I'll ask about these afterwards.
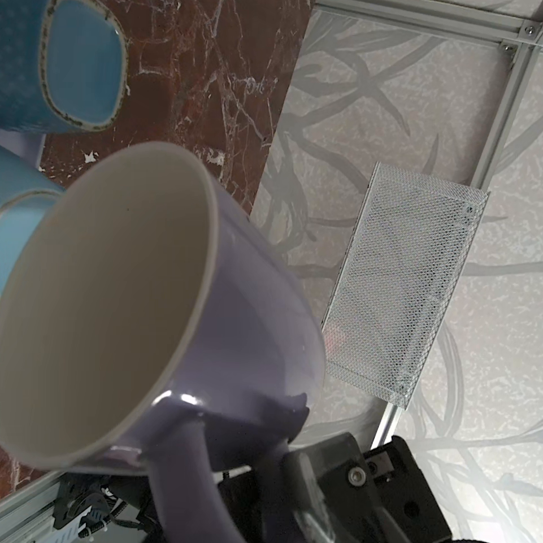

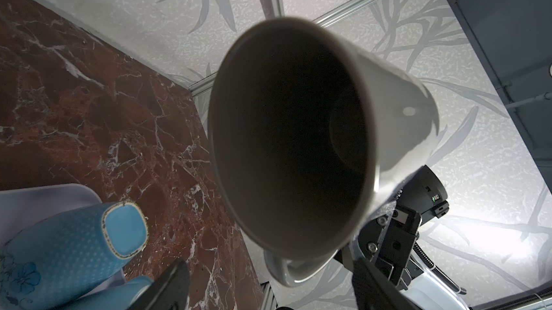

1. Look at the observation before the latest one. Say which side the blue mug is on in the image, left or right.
left
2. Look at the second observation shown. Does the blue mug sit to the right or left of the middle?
left
